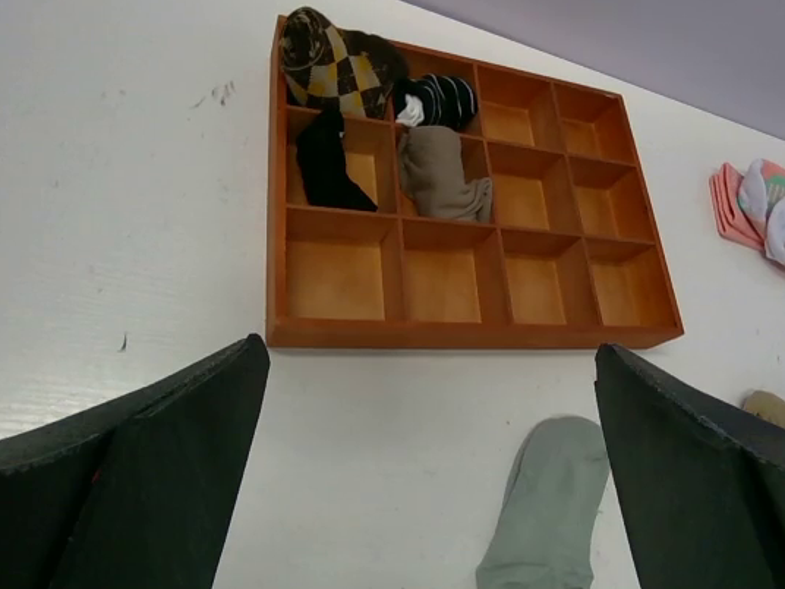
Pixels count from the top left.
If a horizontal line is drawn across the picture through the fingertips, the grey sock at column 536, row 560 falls below it.
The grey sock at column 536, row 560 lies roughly 33.6cm from the fingertips.
